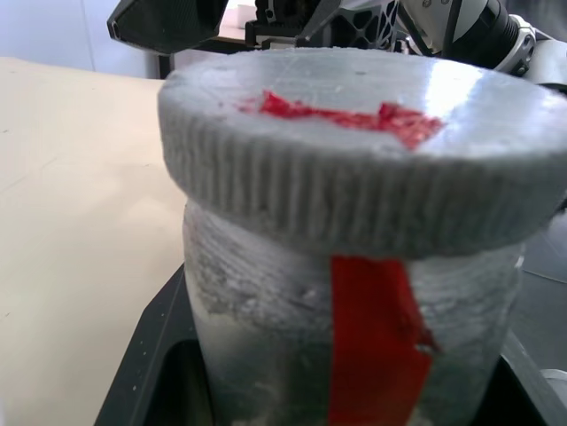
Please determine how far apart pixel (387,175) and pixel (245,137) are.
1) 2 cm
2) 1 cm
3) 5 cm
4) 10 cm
1
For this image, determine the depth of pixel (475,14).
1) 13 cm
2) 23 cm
2
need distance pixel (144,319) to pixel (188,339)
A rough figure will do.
1 cm
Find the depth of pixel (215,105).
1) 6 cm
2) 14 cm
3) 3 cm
1
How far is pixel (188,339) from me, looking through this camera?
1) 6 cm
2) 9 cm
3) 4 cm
1
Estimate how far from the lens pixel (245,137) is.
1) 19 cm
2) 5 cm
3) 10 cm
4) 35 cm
2
